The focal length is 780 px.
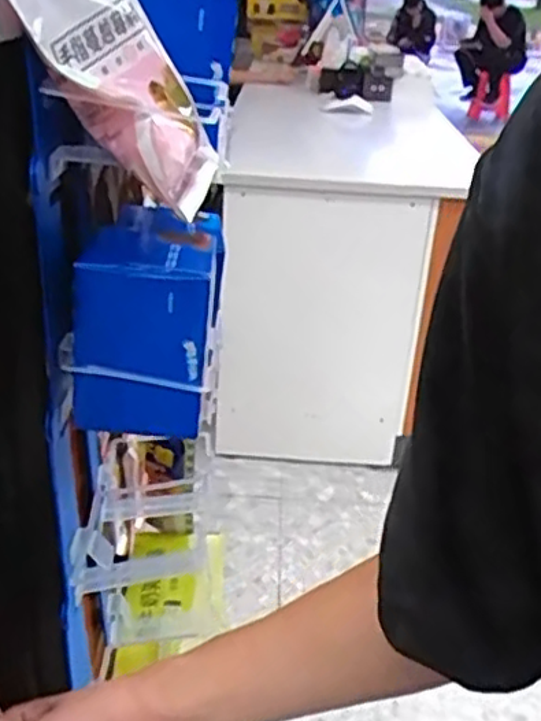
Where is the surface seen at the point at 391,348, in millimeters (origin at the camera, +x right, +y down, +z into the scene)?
(334, -33, 2156)

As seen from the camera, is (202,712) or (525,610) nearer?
(525,610)

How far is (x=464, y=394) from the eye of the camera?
1.034ft

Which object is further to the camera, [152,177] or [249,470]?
[249,470]

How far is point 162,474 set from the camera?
3.003 feet

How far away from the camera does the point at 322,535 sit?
1.908 m

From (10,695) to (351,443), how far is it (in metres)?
1.599

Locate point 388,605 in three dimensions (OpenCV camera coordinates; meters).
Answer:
(0.063, 0.131, 0.421)

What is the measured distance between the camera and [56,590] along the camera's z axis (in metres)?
0.635

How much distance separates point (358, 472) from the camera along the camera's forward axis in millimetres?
2131

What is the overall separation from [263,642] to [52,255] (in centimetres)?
27.5

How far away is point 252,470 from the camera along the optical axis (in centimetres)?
221.6

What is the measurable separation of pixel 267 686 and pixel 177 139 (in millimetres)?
324

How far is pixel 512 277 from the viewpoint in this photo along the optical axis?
26.1 cm

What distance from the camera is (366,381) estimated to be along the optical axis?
84.66 inches

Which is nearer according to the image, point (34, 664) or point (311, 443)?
point (34, 664)

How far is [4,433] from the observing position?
532 mm

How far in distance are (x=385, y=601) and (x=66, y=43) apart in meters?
0.339

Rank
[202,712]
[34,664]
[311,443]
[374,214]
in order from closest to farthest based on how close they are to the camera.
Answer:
[202,712], [34,664], [374,214], [311,443]

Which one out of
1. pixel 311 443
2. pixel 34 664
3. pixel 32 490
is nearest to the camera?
pixel 32 490

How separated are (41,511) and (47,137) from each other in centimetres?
26.8

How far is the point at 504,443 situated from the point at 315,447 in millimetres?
1850

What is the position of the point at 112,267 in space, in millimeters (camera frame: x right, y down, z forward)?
(-91, -54, 447)
